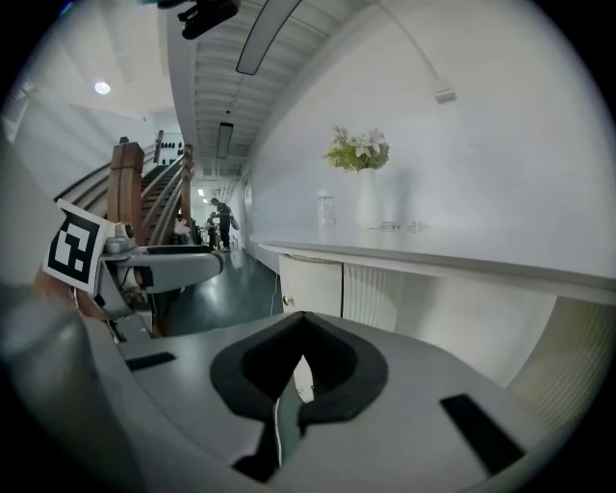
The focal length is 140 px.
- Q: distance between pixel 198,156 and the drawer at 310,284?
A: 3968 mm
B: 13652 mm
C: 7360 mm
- A: 3968 mm
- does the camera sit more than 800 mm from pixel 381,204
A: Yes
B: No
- B: No
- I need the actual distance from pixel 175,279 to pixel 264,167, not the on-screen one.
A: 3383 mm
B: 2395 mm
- B: 2395 mm
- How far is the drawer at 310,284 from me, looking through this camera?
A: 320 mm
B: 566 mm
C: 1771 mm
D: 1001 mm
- A: 320 mm
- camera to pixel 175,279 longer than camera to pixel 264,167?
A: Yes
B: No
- B: No
